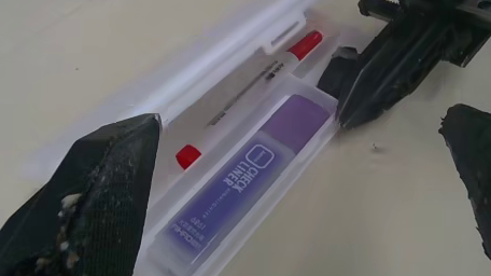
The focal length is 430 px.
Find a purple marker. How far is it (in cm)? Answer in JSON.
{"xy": [181, 247], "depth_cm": 19.0}
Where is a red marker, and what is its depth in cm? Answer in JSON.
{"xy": [286, 61], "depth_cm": 27.5}
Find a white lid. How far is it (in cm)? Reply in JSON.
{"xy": [272, 17], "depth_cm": 20.5}
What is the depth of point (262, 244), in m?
0.20
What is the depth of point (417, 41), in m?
0.22
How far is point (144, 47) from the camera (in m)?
0.28
